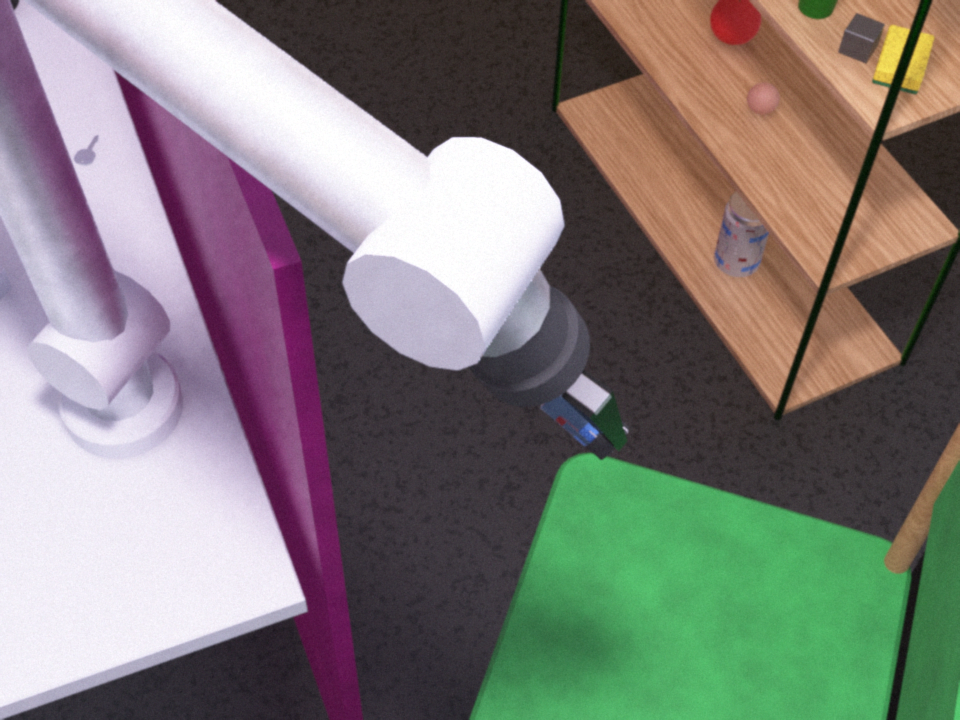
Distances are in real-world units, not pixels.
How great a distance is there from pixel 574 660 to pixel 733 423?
0.82 m

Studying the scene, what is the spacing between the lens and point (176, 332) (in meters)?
1.55

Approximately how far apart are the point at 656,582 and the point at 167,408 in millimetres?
573

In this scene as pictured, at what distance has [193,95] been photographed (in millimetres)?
848

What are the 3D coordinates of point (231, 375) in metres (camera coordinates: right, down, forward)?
(-0.302, 0.019, 1.711)

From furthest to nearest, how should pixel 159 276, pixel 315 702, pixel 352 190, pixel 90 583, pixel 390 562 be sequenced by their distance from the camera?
pixel 390 562 → pixel 315 702 → pixel 159 276 → pixel 90 583 → pixel 352 190

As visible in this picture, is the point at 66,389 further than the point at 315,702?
No

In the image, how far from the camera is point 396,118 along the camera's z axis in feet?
8.61

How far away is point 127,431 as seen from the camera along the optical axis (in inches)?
56.56

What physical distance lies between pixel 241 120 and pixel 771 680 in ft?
3.12

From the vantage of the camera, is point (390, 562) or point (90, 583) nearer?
point (90, 583)

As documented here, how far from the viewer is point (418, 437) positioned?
87.57 inches

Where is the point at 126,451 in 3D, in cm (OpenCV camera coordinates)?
(-36.3, 9.4, 144.5)

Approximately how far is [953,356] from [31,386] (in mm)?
1513

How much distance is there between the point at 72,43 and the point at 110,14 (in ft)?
3.34

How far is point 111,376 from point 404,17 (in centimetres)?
160.8

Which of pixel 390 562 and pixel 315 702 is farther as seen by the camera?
pixel 390 562

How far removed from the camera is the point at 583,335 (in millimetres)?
936

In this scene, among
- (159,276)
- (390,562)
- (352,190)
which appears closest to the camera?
(352,190)

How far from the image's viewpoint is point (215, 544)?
1.40m

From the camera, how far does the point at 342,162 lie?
0.82 meters

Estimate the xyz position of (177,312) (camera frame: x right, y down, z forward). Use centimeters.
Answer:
(-33.7, -5.3, 156.8)

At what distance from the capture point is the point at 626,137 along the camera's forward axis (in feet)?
8.49
